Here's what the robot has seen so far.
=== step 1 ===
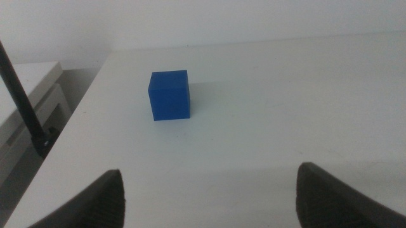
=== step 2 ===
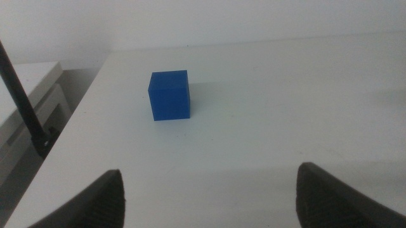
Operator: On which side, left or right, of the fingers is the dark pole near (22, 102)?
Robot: Left.
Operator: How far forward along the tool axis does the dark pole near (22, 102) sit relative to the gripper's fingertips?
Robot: 10.8 inches.
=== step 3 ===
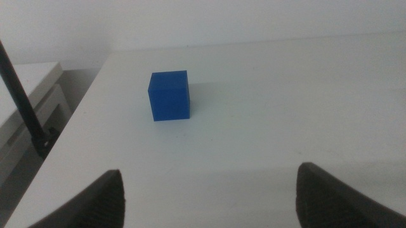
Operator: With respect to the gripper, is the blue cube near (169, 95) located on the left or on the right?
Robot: Left.
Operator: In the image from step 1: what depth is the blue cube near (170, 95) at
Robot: 14.7 inches.
